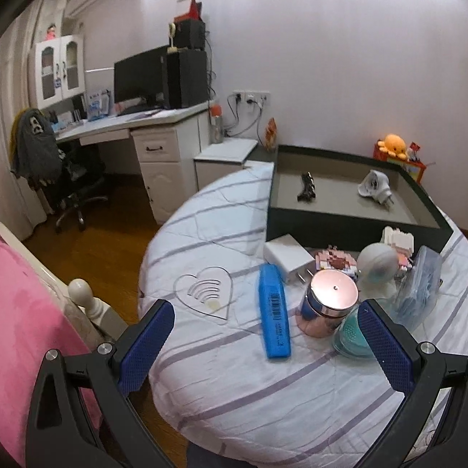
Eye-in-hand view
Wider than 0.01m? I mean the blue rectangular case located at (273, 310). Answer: Yes.
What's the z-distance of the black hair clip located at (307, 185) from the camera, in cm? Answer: Around 37.8cm.
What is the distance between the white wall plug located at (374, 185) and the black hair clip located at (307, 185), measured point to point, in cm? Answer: roughly 13.1cm
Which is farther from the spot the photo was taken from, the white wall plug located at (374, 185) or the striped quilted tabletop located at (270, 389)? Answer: The more distant is the white wall plug.
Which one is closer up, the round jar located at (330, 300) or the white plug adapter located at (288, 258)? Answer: The round jar is closer.
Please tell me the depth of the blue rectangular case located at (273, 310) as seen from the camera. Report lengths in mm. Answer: About 199mm from the camera.
